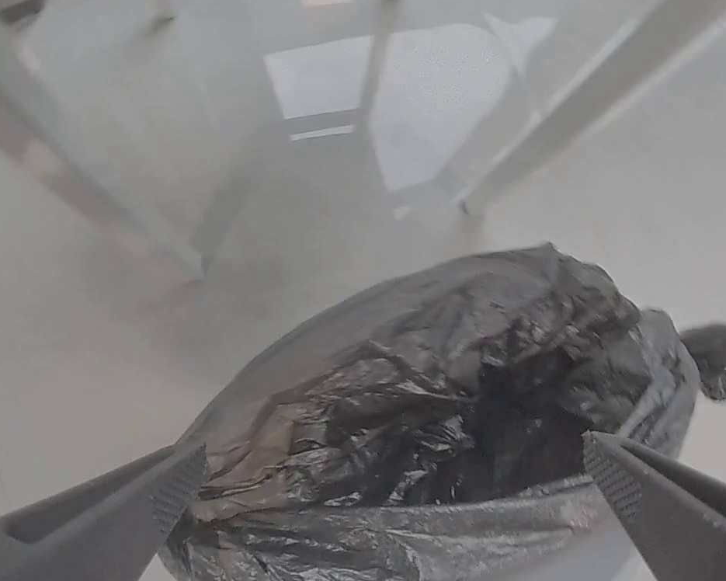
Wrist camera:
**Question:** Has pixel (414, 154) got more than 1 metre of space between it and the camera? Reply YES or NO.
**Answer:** NO

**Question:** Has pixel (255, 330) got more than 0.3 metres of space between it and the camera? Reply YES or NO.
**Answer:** YES

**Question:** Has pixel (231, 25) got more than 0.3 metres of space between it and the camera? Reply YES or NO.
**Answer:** YES

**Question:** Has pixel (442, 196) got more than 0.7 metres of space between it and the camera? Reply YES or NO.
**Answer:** NO

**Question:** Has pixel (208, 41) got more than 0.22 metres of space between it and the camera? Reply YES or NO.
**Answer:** YES

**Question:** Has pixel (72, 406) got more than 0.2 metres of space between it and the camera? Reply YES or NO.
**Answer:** YES

